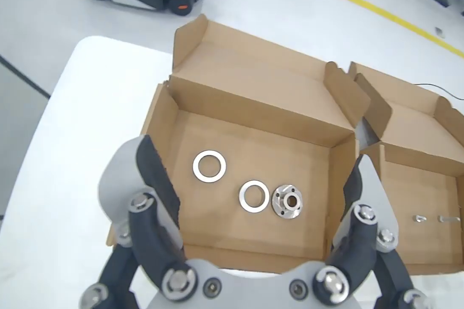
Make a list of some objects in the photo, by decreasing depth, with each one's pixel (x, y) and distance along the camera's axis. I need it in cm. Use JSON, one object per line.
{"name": "cardboard box", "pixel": [277, 115], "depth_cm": 33.1}
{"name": "small metal bolt", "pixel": [366, 212], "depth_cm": 8.6}
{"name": "small metal bolt", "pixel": [384, 235], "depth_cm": 8.0}
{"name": "small metal bolt", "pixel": [139, 201], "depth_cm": 7.8}
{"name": "small metal bolt", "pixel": [298, 288], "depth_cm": 5.7}
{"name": "small metal bolt", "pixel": [212, 287], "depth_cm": 5.7}

